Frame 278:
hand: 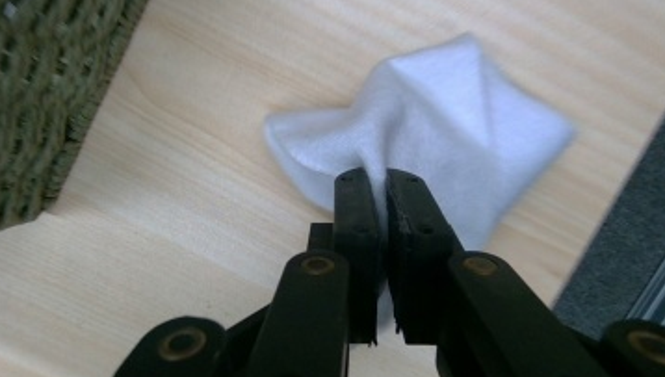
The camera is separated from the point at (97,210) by 16.9cm.
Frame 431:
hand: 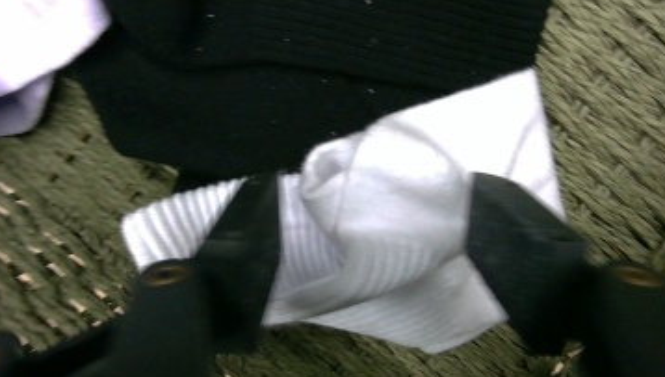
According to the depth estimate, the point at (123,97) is 13.7cm from the camera.
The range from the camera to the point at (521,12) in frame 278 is 15.4cm.
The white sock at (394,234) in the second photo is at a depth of 10.4cm.
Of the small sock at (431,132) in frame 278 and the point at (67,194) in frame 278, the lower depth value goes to the small sock at (431,132) in frame 278.
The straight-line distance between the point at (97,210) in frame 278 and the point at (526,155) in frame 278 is 17.1cm.
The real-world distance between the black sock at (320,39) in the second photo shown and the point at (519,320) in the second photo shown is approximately 10.1cm.
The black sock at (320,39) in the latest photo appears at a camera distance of 13.2cm.
